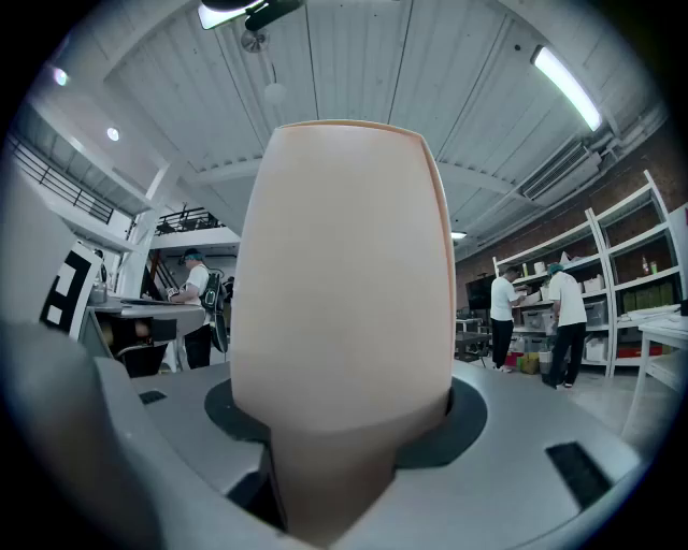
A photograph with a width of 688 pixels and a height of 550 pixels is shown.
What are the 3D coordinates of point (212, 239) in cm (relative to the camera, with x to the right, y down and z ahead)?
(-368.7, -91.5, 375.8)

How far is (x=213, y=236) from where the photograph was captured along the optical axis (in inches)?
148.09

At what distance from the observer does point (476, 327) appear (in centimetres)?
335.6

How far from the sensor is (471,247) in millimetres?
3835

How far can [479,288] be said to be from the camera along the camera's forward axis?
10.573 feet

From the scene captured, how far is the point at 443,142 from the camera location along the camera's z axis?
142.9 centimetres

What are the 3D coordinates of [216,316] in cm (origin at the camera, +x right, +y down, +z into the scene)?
(-126.0, 44.1, 133.0)

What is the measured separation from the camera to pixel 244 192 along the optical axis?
90.71 inches

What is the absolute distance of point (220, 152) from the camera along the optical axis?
1494mm

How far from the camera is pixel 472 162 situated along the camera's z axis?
63.09 inches

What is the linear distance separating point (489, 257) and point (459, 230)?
3.525ft

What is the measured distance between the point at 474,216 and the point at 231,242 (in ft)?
19.037

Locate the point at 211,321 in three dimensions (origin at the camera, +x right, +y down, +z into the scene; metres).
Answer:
(-1.293, 0.486, 1.281)

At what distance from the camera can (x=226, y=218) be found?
9.040ft
